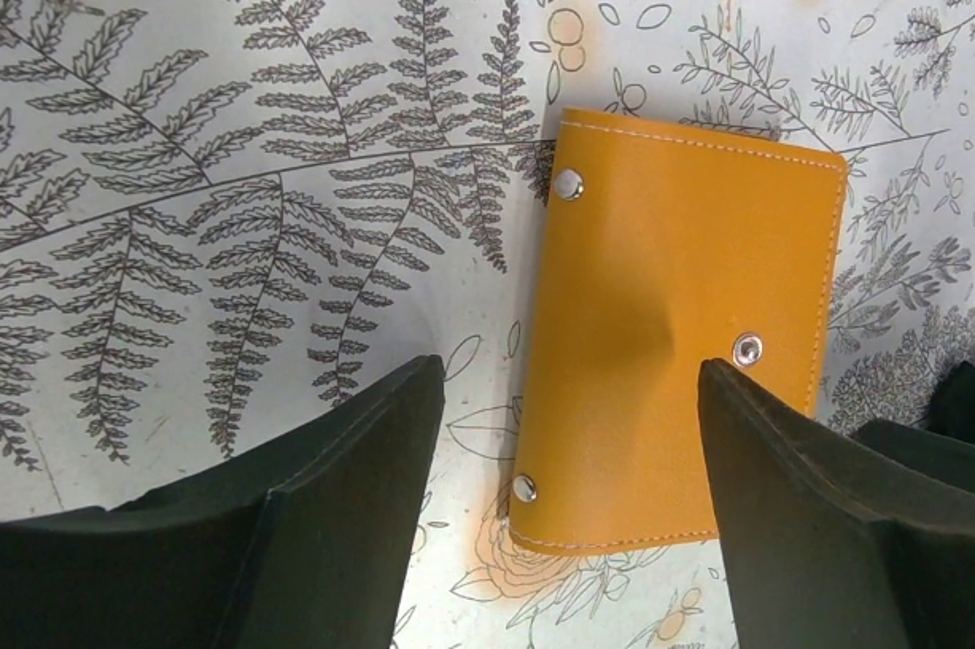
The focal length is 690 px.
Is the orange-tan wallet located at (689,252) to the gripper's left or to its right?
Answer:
right
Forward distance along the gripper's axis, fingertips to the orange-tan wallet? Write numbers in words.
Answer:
one inch
